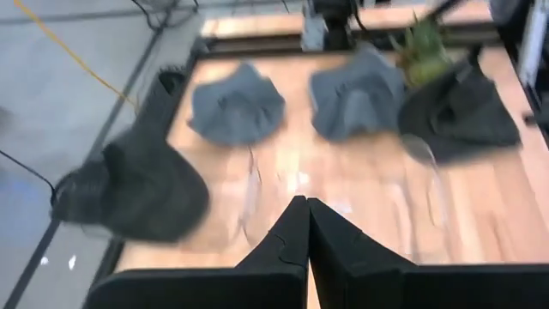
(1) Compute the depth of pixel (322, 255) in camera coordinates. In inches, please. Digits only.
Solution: 3.0
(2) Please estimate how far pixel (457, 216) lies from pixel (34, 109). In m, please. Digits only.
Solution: 2.838
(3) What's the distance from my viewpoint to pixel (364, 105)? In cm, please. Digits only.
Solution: 51.7
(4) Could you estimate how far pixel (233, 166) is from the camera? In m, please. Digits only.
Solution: 0.549
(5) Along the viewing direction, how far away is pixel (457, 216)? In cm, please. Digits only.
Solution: 43.0
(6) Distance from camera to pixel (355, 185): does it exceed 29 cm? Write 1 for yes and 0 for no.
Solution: 1
